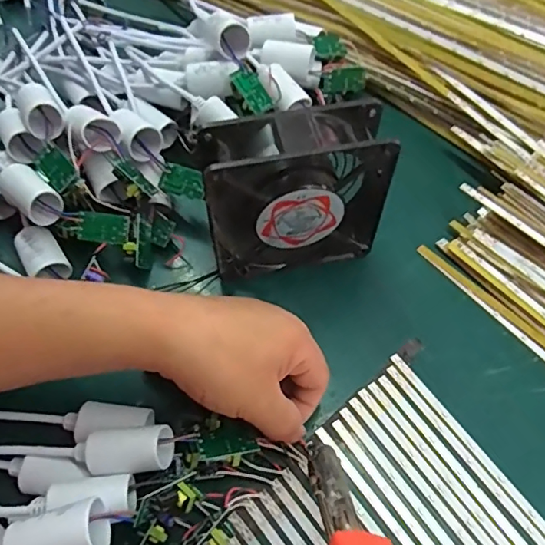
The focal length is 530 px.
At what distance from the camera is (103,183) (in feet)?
1.312

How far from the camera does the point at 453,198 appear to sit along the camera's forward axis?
17.43 inches

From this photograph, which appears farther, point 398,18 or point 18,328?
point 398,18

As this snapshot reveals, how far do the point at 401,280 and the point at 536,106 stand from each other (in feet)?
0.645

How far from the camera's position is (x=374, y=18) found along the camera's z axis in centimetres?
51.0

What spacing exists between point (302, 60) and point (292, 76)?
1.5cm

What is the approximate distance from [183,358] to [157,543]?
11.6cm

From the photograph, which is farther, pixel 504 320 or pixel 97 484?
pixel 504 320

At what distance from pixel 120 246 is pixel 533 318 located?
0.309 metres

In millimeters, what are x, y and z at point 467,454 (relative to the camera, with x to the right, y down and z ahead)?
(124, 117, 330)

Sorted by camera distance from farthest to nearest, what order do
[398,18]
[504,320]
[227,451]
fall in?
[398,18], [504,320], [227,451]

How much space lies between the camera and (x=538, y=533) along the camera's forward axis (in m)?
0.307

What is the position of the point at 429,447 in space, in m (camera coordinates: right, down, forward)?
(0.102, 0.114, 0.335)

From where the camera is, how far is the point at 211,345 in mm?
269

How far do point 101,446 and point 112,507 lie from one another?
0.039 m

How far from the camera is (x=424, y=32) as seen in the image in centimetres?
49.4

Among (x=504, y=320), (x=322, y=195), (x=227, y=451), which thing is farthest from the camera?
(x=504, y=320)

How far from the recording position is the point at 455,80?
1.555ft

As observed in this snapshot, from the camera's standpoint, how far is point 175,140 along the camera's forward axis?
469 mm

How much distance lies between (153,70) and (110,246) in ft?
0.569

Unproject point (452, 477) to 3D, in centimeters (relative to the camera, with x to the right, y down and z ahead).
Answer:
(11.3, 12.9, 32.5)

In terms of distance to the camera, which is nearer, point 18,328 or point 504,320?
point 18,328

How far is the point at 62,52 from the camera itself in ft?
1.612
